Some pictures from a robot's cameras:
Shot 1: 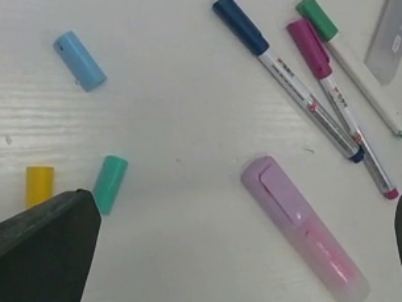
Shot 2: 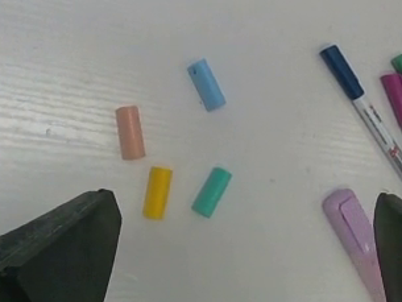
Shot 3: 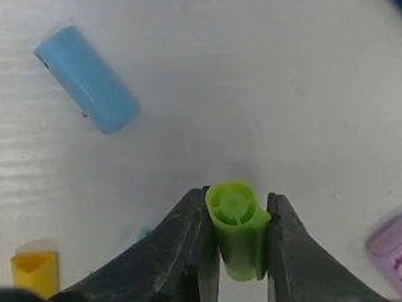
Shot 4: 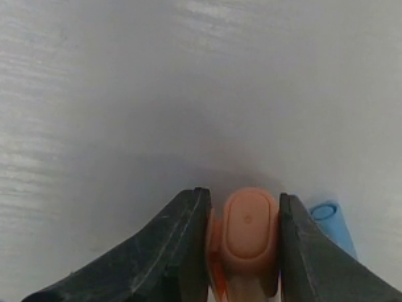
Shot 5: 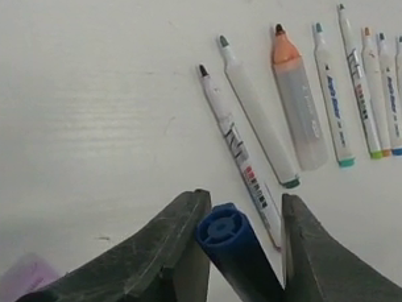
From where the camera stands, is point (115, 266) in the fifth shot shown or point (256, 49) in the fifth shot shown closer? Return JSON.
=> {"value": "point (115, 266) in the fifth shot shown"}
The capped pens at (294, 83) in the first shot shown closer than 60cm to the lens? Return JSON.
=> {"value": true}
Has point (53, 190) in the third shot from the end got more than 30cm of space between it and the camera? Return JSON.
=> {"value": false}
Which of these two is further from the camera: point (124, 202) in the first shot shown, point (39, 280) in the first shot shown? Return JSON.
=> {"value": "point (124, 202) in the first shot shown"}
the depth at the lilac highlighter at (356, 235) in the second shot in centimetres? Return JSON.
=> {"value_cm": 33.6}
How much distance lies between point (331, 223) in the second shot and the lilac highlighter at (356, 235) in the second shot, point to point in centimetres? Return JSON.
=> {"value_cm": 1.9}
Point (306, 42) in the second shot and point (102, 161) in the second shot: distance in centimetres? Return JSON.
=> {"value_cm": 15.7}
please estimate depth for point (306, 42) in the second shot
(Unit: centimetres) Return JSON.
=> {"value_cm": 34.7}
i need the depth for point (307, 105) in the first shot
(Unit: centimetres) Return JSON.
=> {"value_cm": 32.5}
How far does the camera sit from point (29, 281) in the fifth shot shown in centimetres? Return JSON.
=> {"value_cm": 21.8}
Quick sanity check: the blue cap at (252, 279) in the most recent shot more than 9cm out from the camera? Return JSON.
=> {"value": true}
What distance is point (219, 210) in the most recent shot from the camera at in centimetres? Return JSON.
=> {"value_cm": 12.2}
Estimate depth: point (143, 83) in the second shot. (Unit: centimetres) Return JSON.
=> {"value_cm": 31.4}
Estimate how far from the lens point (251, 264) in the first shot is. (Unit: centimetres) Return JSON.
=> {"value_cm": 31.2}
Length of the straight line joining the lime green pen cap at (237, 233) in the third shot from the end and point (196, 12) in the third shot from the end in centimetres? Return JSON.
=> {"value_cm": 6.7}
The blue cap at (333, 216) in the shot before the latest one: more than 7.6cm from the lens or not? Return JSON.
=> {"value": true}
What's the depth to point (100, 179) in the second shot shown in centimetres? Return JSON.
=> {"value_cm": 30.5}
